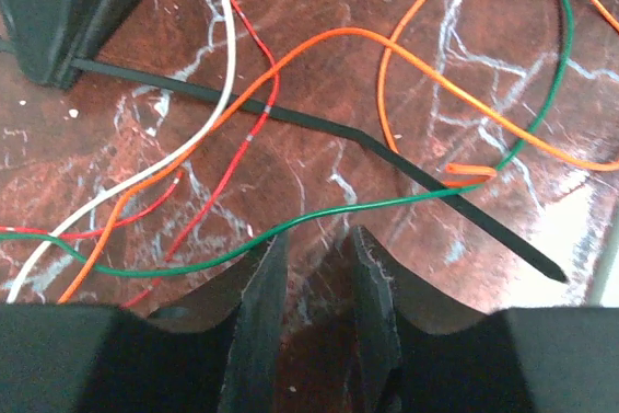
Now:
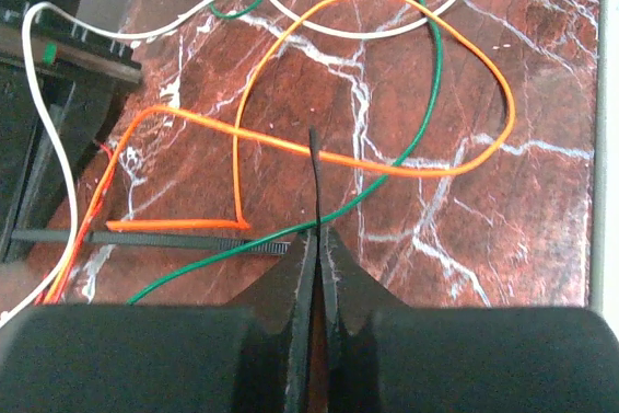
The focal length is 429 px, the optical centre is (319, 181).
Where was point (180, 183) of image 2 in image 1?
[264, 29]
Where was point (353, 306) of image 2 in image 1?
on the gripper
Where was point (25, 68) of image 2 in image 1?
out of view
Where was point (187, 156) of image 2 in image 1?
[274, 5]
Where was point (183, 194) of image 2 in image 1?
[265, 40]
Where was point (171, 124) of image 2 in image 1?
out of view
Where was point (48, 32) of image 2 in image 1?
out of view
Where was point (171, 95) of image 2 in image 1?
out of view
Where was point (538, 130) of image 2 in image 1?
[612, 62]
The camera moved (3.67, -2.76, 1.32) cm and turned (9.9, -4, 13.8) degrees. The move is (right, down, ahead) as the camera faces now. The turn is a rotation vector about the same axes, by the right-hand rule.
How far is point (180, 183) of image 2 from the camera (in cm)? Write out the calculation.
Match in image 1: (264, 29)
Lens distortion: small
With the camera's turn undone = (264, 29) rotated by (-9.9, 4, -13.8) degrees = (271, 122)
Shift in x = 271 − 180 = 91 px
Pixels from centre = 271 − 319 = -48 px
Depth = (focal length × move right − pixels from centre × move ahead) ÷ shift = (429 × 3.67 − (-48) × 1.32) ÷ 91 = (1574.43 − (-63.36)) ÷ 91 = 1637.79 ÷ 91 = 18.0 cm
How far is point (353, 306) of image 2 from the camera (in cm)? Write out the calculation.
Match in image 1: it moves with the camera, so can't triangulate
Depth by eye ≈ 8.0 cm
